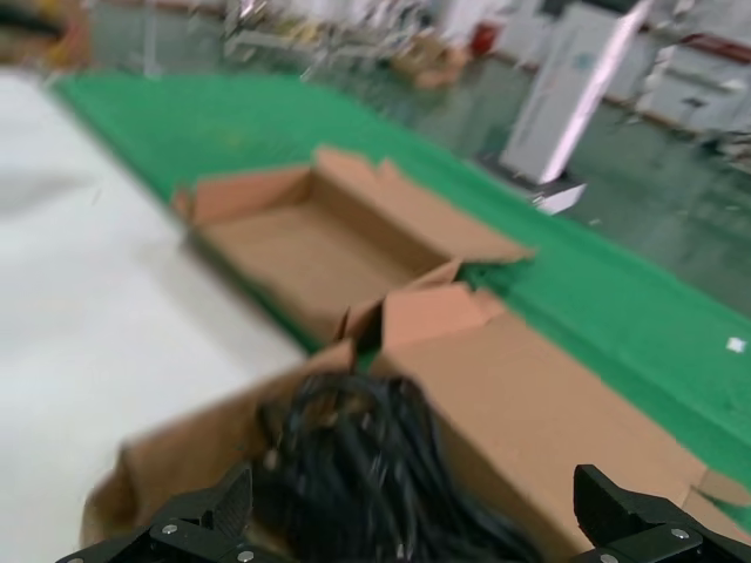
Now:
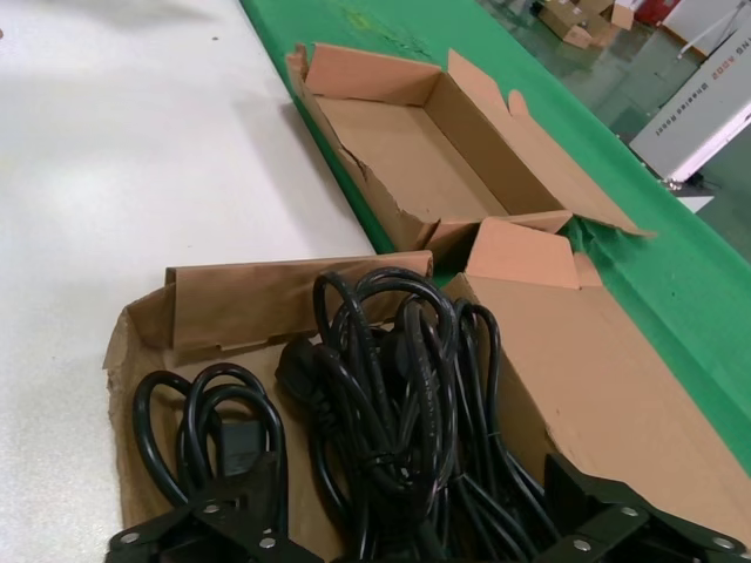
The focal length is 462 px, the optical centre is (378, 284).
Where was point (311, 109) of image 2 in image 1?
[209, 239]
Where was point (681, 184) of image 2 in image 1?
[554, 182]
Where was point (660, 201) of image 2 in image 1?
[533, 217]
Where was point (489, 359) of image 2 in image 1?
[425, 418]
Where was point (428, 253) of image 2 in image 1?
[348, 341]
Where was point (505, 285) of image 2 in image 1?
[422, 344]
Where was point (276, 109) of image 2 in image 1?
[174, 247]
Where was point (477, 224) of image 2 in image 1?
[381, 301]
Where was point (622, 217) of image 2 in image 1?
[506, 244]
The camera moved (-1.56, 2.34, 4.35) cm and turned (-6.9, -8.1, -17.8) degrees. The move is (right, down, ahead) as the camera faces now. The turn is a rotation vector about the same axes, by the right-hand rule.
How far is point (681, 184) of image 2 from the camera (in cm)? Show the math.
Match in image 1: (554, 182)
Lens distortion: small
Without the rotation = (554, 182) rotated by (6.9, 8.1, 17.8) degrees = (674, 189)
Shift in x = 674 - 681 = -7 px, too small to triangulate
Depth ≈ 228.6 cm
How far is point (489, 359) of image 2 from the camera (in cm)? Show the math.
Match in image 1: (425, 418)
Lens distortion: small
Without the rotation = (425, 418) rotated by (6.9, 8.1, 17.8) degrees = (454, 380)
Shift in x = 454 - 489 = -35 px
Pixels from centre = 454 - 378 = 76 px
Depth = (focal length · move right - pixels from centre · move ahead) / shift = (462 · (-1.56) - 76 · 4.35) / (-35) = (-720.72 - 330.6) / (-35) = -1051.32 / (-35) = 30.0 cm
